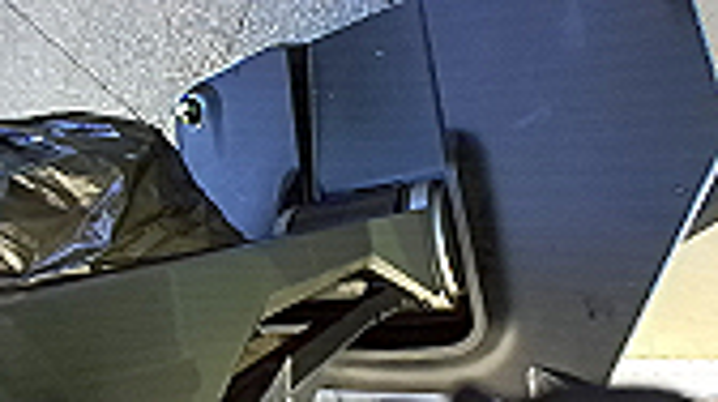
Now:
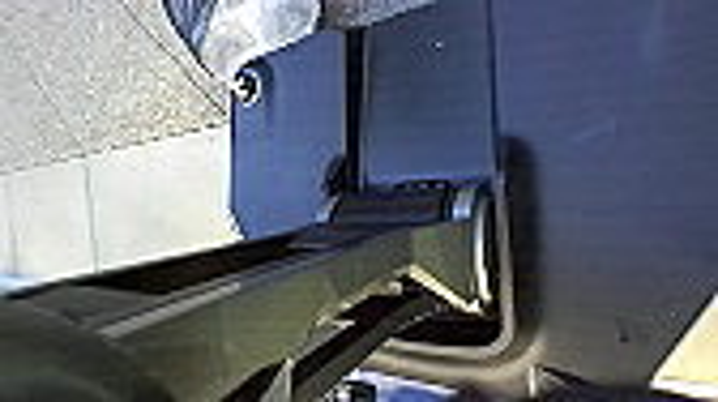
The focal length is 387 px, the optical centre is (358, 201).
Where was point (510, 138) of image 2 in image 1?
[457, 132]
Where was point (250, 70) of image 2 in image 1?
[194, 95]
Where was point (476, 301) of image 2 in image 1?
[443, 293]
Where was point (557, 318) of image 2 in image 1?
[524, 304]
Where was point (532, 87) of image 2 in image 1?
[471, 82]
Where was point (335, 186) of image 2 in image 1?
[289, 198]
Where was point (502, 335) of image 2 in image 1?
[475, 328]
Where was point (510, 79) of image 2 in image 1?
[450, 76]
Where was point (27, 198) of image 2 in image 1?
out of view
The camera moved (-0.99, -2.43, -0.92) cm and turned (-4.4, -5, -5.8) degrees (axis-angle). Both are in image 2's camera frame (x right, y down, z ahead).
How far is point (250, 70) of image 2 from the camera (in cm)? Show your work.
In image 1: (194, 95)
Lens distortion: small
Without the rotation = (194, 95) rotated by (4.4, 5, 5.8) degrees = (242, 52)
Disparity in y = 52 − 70 = -18 px
Pixels from centre = 52 − 201 = -149 px
Depth = (focal length × move down − pixels from centre × move ahead) / disparity = (387 × (-2.43) − (-149) × (-0.92)) / (-18) = (-940.41 − 137.08) / (-18) = -1077.49 / (-18) = 59.9 cm
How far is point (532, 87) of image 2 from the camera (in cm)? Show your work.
In image 1: (471, 82)
Lens distortion: small
Without the rotation = (471, 82) rotated by (4.4, 5, 5.8) degrees = (526, 59)
Disparity in y = 59 − 87 = -28 px
Pixels from centre = 59 − 201 = -142 px
Depth = (focal length × move down − pixels from centre × move ahead) / disparity = (387 × (-2.43) − (-142) × (-0.92)) / (-28) = (-940.41 − 130.64) / (-28) = -1071.05 / (-28) = 38.3 cm
